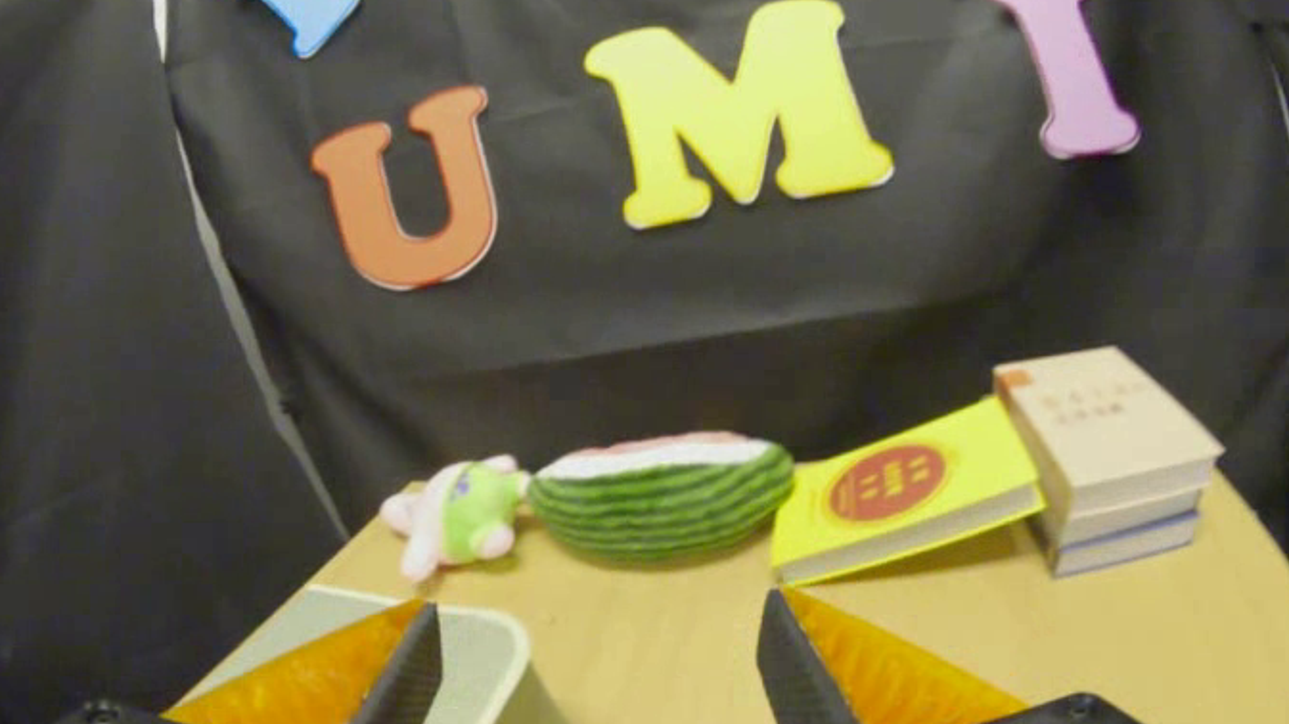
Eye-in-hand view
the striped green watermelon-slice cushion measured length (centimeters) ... 28.3
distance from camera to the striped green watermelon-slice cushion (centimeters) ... 59.6
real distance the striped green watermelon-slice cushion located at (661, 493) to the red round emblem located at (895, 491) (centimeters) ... 23.6
